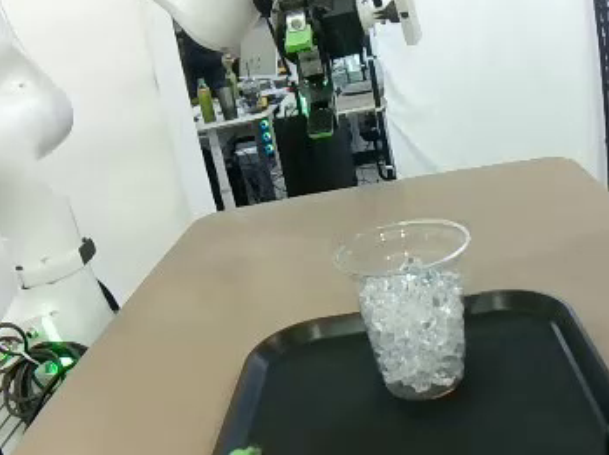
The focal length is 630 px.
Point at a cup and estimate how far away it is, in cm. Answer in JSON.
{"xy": [412, 330], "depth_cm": 40.1}
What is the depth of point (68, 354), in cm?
75.7
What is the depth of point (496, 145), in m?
2.570
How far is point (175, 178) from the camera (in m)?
1.918
